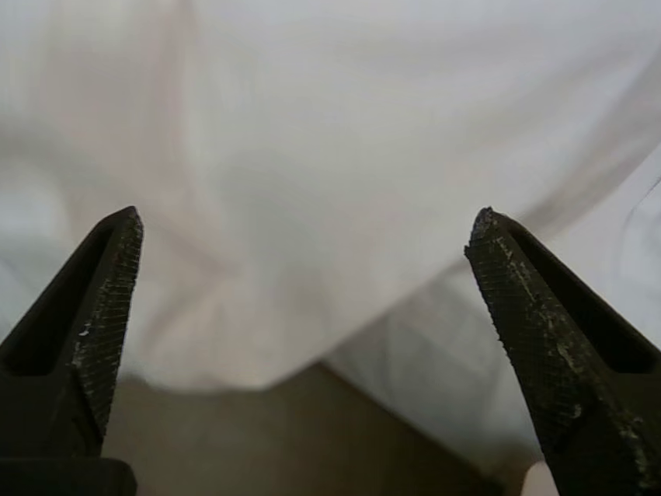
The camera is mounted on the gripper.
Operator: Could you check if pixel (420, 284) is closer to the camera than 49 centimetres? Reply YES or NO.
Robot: YES
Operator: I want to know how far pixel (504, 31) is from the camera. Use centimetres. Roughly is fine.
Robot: 37 centimetres
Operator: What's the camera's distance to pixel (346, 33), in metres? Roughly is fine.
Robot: 0.33 metres
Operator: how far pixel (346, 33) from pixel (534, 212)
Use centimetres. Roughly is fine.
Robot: 20 centimetres
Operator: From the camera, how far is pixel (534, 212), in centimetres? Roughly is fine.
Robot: 40 centimetres
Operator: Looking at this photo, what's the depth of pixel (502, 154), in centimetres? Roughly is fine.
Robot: 40 centimetres
